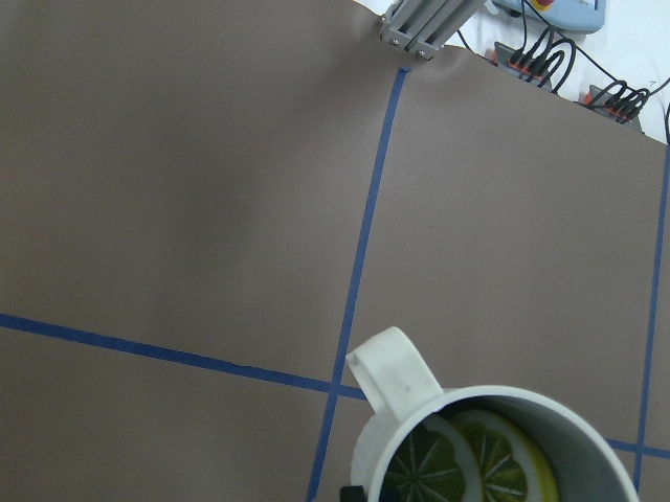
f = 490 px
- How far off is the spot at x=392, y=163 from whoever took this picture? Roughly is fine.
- 52 centimetres
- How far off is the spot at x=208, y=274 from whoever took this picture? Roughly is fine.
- 45 centimetres
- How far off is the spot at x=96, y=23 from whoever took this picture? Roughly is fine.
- 44 centimetres
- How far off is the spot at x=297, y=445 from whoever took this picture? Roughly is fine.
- 45 centimetres
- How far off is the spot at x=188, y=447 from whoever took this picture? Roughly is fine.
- 42 centimetres
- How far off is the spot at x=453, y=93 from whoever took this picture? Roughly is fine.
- 56 centimetres
